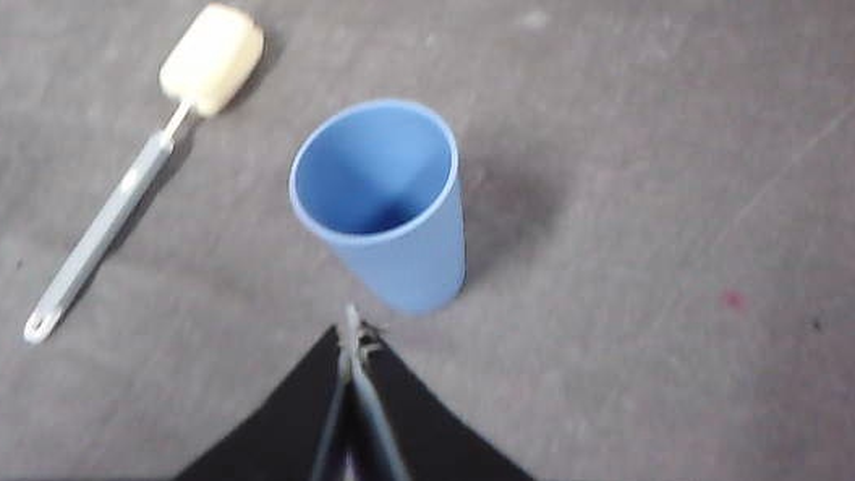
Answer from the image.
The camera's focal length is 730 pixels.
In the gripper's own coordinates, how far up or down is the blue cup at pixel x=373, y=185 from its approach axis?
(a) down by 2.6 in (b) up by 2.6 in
a
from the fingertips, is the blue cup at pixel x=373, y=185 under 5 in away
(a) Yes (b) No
b
